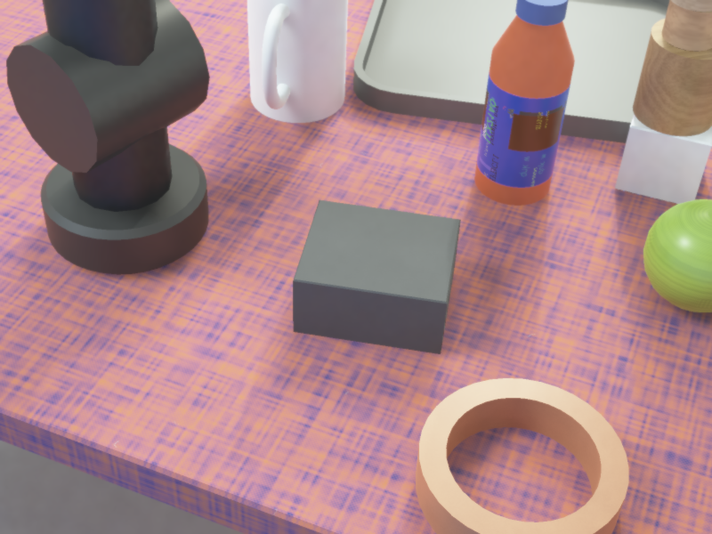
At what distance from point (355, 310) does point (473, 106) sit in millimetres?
237

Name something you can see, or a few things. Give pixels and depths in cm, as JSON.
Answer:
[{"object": "box", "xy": [376, 276], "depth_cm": 59.6}, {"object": "mug", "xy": [299, 58], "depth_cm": 73.8}]

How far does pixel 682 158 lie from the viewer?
0.696 metres

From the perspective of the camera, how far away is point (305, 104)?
2.507 feet

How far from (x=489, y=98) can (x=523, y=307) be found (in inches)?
5.35

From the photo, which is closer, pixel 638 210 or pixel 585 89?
pixel 638 210

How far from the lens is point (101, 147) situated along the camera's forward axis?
57.8 cm

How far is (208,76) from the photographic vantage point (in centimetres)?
61.8

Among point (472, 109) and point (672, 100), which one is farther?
point (472, 109)

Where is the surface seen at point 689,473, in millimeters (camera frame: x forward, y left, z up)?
(555, -172, -106)

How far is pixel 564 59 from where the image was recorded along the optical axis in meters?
0.650

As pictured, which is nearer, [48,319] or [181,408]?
[181,408]

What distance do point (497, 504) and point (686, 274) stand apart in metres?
0.177

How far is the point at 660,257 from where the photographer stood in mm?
618

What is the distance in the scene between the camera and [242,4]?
89.8 centimetres

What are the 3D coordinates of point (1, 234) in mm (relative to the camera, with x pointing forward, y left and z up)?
(673, 221, 20)

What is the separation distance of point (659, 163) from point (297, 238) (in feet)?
0.791

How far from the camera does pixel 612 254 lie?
680mm
